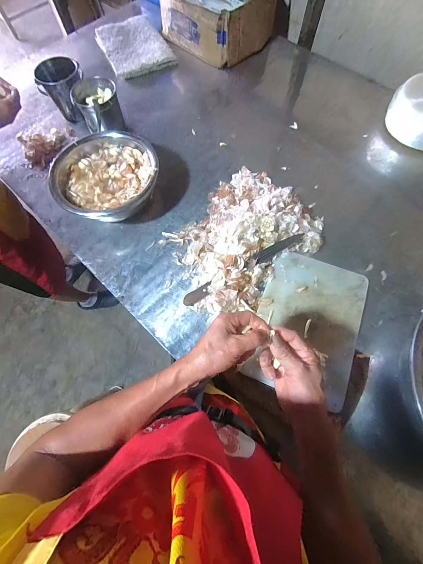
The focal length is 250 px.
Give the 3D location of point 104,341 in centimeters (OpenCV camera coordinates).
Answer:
(-59.5, 33.2, 139.9)

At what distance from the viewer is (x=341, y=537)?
31.4 cm

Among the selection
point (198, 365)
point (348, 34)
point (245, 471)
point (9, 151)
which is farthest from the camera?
point (348, 34)

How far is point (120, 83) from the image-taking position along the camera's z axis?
37.77 inches

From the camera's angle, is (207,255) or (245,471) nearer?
(245,471)

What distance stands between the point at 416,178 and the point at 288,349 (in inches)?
29.45

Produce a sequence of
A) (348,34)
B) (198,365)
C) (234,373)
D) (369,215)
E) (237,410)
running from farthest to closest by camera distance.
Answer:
(348,34) > (369,215) > (234,373) > (237,410) > (198,365)

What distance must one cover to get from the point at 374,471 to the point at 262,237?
0.561m

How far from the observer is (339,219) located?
74.5 centimetres

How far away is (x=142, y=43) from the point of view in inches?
40.20

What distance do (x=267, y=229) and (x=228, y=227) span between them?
0.101 m

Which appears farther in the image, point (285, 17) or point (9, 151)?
point (285, 17)

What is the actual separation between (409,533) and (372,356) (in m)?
0.323

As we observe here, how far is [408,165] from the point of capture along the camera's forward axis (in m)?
0.786

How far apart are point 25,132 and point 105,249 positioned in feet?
1.879

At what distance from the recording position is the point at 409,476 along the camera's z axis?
501 mm

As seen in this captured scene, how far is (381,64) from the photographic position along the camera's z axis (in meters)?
0.959

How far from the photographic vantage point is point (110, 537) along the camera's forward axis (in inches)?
7.01

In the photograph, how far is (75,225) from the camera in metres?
0.729

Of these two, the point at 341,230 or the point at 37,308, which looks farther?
the point at 37,308

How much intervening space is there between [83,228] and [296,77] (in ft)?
3.893

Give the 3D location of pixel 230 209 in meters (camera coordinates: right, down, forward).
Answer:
(0.052, -0.200, 0.692)

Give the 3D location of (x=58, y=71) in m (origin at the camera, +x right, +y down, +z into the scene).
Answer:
(-0.500, -0.687, 0.818)
